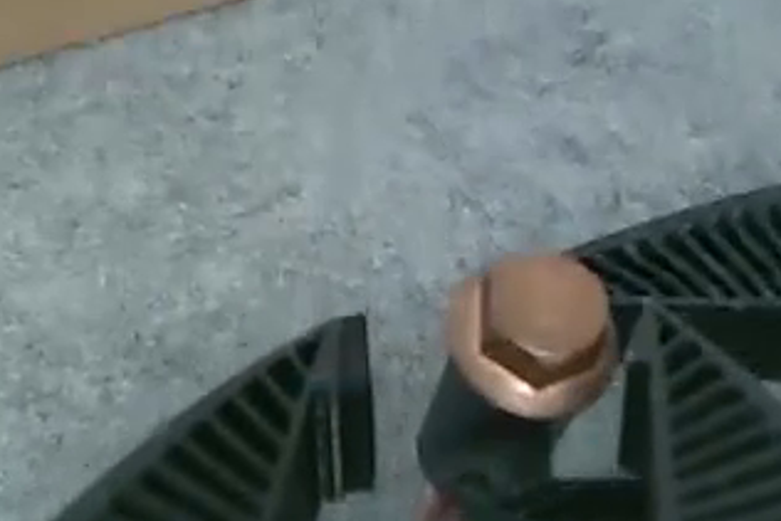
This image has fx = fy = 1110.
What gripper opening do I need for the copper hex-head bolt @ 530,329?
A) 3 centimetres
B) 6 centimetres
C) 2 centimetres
C
